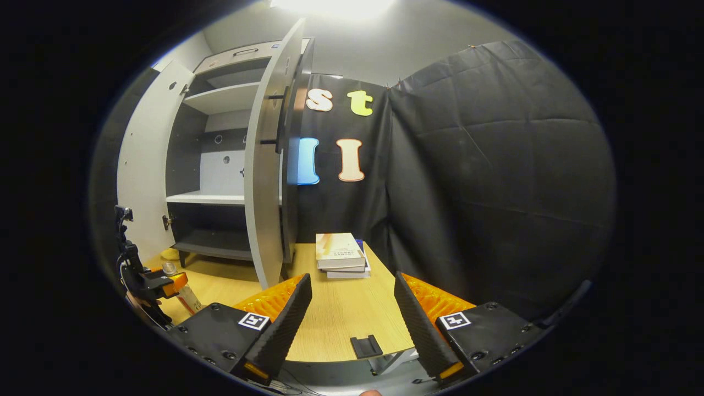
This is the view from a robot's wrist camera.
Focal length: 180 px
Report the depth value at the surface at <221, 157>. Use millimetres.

644 millimetres

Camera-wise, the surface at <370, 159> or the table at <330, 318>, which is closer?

The table at <330, 318>

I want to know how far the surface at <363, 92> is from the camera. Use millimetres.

1074 millimetres

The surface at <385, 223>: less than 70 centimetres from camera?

No

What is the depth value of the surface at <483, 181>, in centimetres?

56.5 centimetres

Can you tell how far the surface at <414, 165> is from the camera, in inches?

37.4 inches

